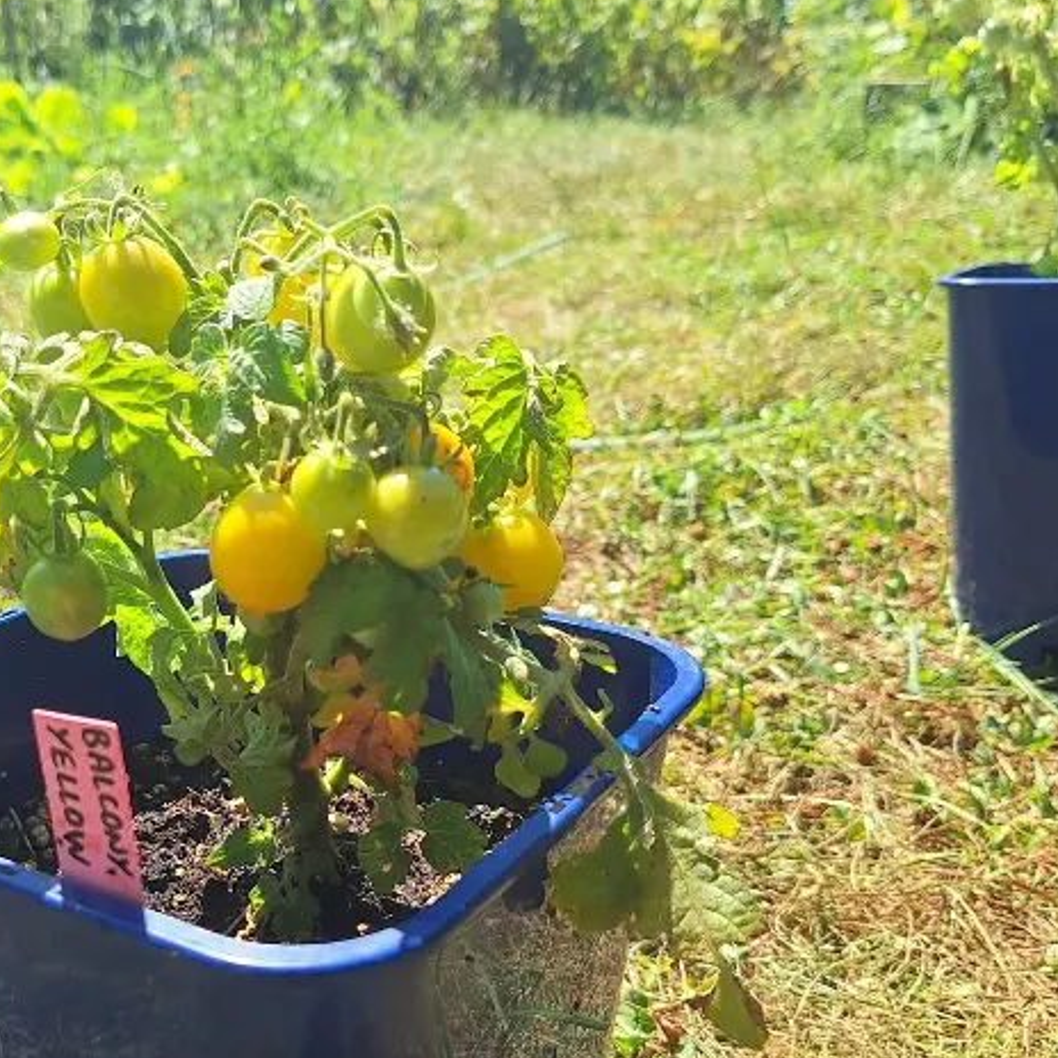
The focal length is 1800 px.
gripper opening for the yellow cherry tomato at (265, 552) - 3 cm
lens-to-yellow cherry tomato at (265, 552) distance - 40 cm
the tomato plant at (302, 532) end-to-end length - 22 cm
